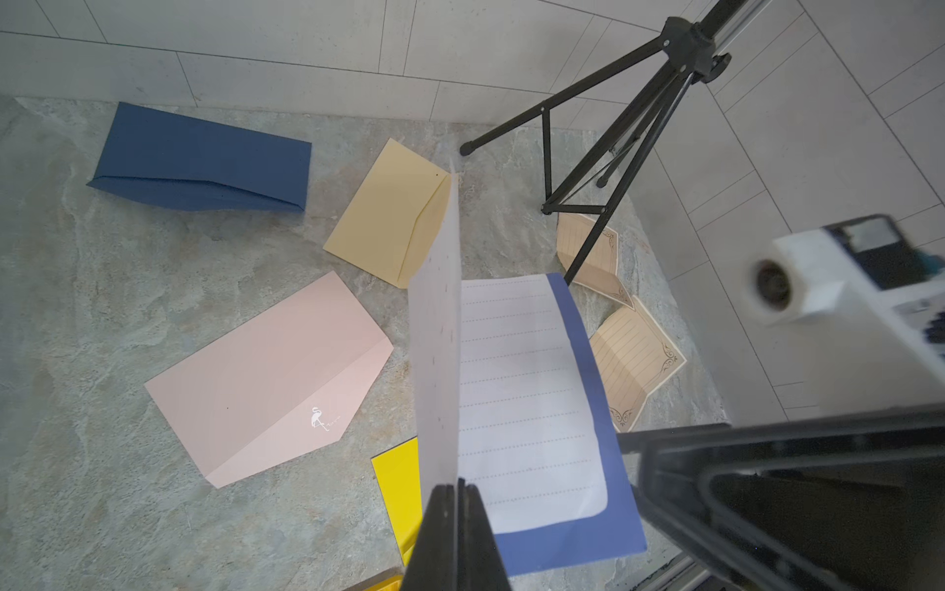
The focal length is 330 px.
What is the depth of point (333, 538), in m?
0.336
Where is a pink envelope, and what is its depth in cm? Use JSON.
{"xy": [261, 399], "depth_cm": 35.3}
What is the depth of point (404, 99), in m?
0.525
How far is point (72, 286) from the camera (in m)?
0.329
